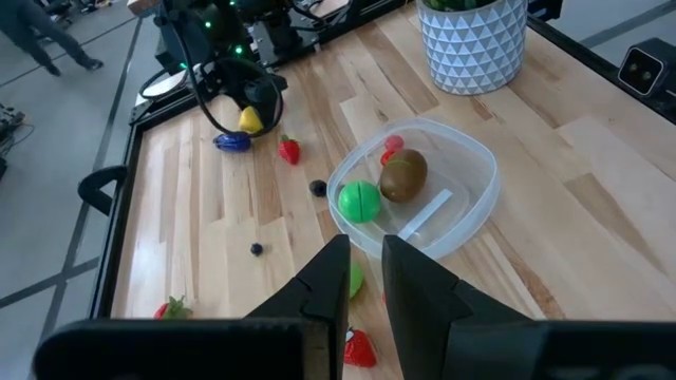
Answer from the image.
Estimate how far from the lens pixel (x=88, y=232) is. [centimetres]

Around 202.3 cm.

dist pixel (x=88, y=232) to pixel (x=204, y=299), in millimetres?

Around 2082 mm.

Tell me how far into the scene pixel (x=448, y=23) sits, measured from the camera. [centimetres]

Around 40.5 cm.

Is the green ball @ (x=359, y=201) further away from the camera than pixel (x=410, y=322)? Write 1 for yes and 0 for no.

1

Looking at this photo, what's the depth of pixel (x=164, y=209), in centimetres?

Around 55.5 cm.

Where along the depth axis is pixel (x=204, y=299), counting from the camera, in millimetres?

Around 429 mm.

